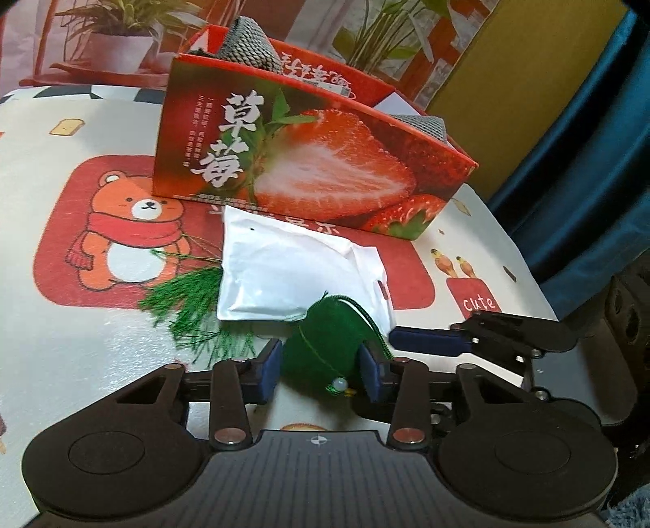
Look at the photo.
Work out which of pixel x=398, y=195 and pixel x=439, y=520 is closer to the camera.
A. pixel x=398, y=195
B. pixel x=439, y=520
B
Now find how far pixel x=477, y=406 is from pixel x=439, y=520.
A. 8.3 centimetres
B. 3.9 centimetres
B
Depth estimate for pixel x=406, y=256, please.
A. 34.1 centimetres
B. 65.5 centimetres
C. 126.0 centimetres
D. 242.2 centimetres
A
In this picture, how far from the camera is pixel x=241, y=325?
A. 28.2 centimetres
B. 19.9 centimetres
C. 14.0 centimetres
B
Given pixel x=289, y=117 and pixel x=477, y=406, return the one farther from the camera.
A. pixel x=477, y=406
B. pixel x=289, y=117
B
Please report the distance between the lens and pixel x=337, y=118.
A. 98.1 centimetres
B. 21.7 centimetres
C. 46.1 centimetres
B
Measure pixel x=406, y=256 to pixel x=289, y=117, straight line.
A. 42.3 centimetres
B. 10.1 centimetres
C. 20.6 centimetres
C
